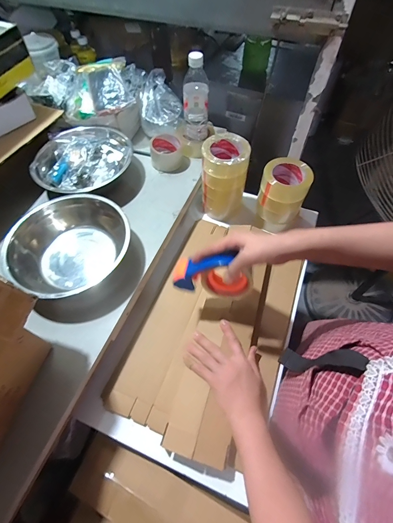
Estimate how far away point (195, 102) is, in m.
0.668
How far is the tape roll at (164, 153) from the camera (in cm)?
74.6
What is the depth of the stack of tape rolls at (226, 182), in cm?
70.3
